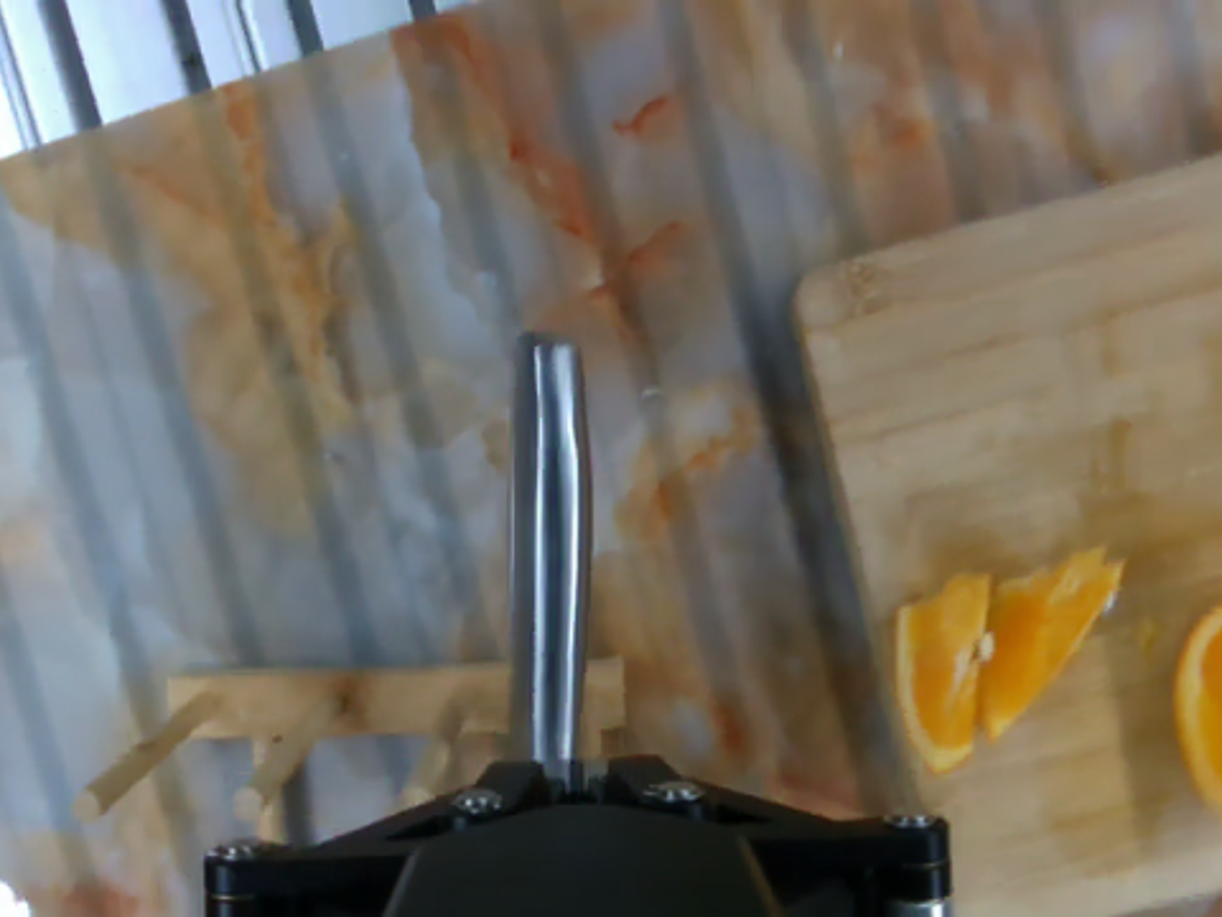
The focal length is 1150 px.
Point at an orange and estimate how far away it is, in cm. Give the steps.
Position in the image: (943, 645)
Edges: (943, 589), (943, 770)
Size in the image = 770 - 589 = 181 px
Real size ≈ 6.0 cm
Distance from the camera = focal length · real size / size in the image = 1150 · 6.0 / 181 = 38.1 cm
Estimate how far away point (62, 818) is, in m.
0.42
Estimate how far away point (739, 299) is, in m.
0.40
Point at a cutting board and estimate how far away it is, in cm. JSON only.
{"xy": [1101, 365], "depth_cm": 38.0}
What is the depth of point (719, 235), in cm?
39.6
